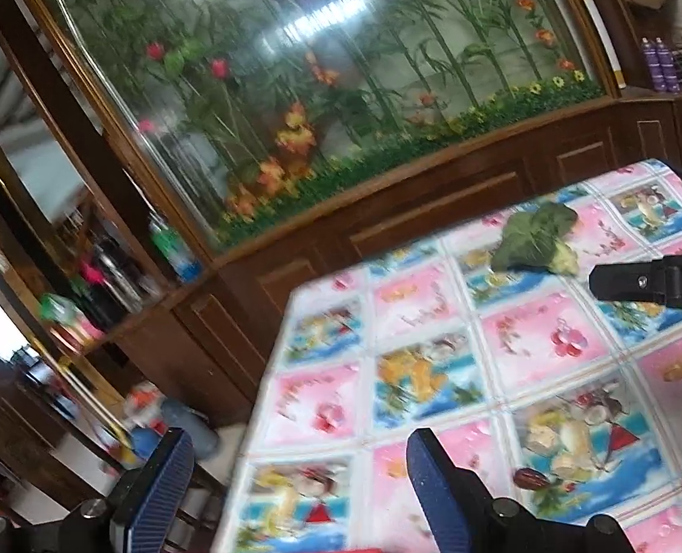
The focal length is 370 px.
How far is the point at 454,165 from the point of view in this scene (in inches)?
49.06

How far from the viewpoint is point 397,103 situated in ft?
4.10

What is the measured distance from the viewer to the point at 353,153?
53.32 inches

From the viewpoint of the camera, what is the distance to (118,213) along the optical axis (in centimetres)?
138.0

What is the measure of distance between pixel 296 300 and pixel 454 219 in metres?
0.84

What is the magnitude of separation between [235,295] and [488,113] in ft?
4.10

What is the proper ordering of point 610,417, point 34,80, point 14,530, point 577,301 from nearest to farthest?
point 14,530 < point 610,417 < point 577,301 < point 34,80

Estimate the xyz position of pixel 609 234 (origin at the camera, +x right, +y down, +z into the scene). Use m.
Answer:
(0.404, -0.081, 0.454)

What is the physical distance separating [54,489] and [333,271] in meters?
1.27

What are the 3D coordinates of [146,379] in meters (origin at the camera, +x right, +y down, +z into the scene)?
(-1.129, 0.577, 1.895)

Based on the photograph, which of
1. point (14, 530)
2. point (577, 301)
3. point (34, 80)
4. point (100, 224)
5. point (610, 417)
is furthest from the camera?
point (100, 224)

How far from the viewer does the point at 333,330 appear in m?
0.58

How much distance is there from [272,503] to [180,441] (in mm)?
306

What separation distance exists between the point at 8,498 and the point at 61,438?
980 mm

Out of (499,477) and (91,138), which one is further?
(91,138)

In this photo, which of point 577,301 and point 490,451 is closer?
point 490,451

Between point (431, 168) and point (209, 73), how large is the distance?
0.88 m

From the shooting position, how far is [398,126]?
1289mm

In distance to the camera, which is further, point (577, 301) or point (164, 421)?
point (164, 421)

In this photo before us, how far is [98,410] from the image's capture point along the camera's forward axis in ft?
5.68

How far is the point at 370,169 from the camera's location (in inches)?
52.85

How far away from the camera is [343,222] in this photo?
1372 millimetres

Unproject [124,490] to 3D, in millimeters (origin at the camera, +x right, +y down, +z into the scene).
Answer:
(-54, 53, 71)
